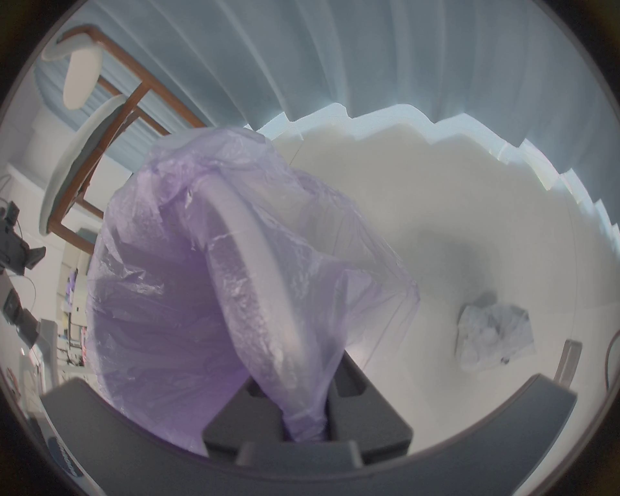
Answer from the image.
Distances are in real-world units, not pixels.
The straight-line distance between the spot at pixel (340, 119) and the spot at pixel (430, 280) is five hundred eleven millimetres.
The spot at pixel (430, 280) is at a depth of two hundred thirty-five millimetres.
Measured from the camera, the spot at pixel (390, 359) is two hundred eighteen millimetres away.
